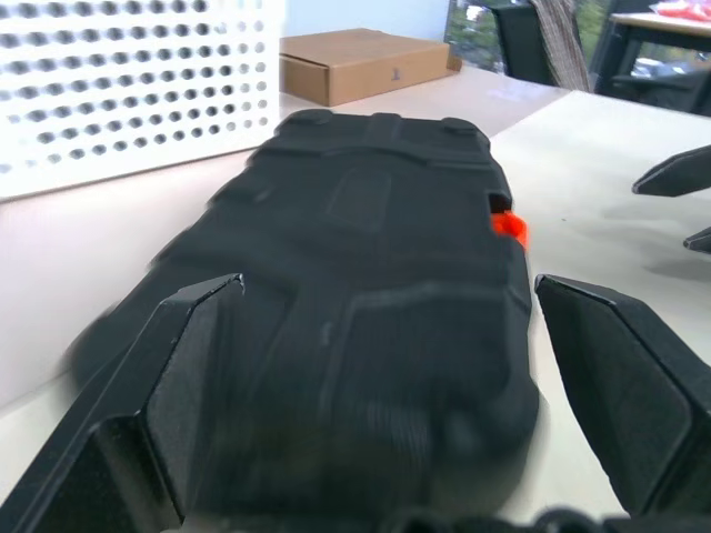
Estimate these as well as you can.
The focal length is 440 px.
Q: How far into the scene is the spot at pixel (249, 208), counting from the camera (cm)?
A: ~16.1 centimeters.
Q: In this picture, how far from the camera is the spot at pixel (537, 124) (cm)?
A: ~45.5 centimeters.
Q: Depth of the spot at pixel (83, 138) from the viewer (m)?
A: ~0.302 meters.
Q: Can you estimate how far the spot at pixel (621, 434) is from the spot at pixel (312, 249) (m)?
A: ~0.093 meters.
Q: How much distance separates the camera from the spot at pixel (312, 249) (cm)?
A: ~13.7 centimeters.
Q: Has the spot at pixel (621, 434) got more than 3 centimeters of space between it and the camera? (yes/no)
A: Yes.
